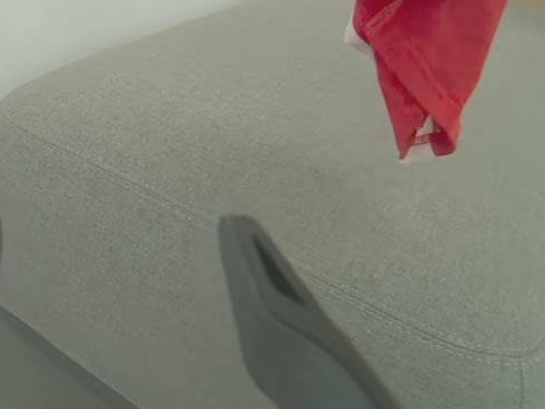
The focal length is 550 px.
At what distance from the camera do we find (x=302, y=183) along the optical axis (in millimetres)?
461

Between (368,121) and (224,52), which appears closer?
(368,121)

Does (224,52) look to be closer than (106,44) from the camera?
Yes

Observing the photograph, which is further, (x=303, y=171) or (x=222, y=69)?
(x=222, y=69)

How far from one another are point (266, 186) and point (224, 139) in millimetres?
65

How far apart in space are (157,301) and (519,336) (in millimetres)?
251

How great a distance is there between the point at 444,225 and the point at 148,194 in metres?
0.224

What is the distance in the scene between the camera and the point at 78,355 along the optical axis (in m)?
0.536

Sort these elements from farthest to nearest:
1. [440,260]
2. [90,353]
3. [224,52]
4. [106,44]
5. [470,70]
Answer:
[106,44] → [224,52] → [90,353] → [440,260] → [470,70]

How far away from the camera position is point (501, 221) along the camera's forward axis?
1.574ft

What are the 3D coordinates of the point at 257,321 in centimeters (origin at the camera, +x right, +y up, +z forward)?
(-0.2, -1.7, 8.7)

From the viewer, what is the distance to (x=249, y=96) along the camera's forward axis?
21.84 inches

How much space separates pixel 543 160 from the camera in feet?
1.973

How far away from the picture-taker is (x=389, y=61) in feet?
1.193

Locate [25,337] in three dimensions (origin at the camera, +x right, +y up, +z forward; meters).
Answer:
(-0.317, -0.178, 0.686)

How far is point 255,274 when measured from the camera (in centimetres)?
9.0

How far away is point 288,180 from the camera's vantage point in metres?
0.461

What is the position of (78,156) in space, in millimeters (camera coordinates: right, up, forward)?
(-171, 42, 473)

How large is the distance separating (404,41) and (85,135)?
279mm

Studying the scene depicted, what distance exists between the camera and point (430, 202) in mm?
473

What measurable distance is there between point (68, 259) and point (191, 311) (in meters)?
0.133

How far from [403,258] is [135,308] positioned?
0.698ft

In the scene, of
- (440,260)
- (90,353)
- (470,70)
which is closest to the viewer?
(470,70)
